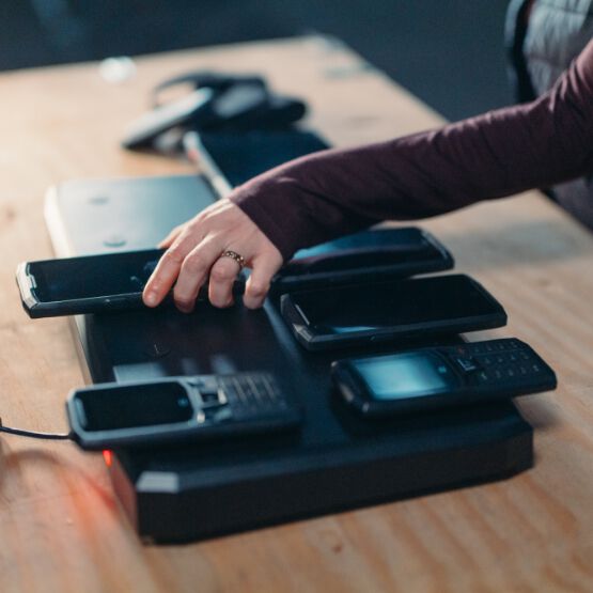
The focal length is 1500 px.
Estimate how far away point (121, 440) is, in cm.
78.1
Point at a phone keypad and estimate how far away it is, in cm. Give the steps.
Position in the image: (500, 361)
Endpoints: (454, 357), (546, 367)
Span in pixels = √((546 - 454)² + (367 - 357)²) = 93 px
True span ≈ 5.3 cm
Depth = focal length × true span / span in pixels = 1500 × 5.3 / 93 = 85.5 cm
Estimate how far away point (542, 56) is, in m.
1.255
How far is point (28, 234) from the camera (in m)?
1.166
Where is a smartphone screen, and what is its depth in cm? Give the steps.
Position in the image: (394, 305)
Endpoints: (298, 311), (495, 300)
Span in pixels = √((495 - 298)² + (311 - 300)²) = 197 px
True span ≈ 12.4 cm
Depth = focal length × true span / span in pixels = 1500 × 12.4 / 197 = 94.4 cm
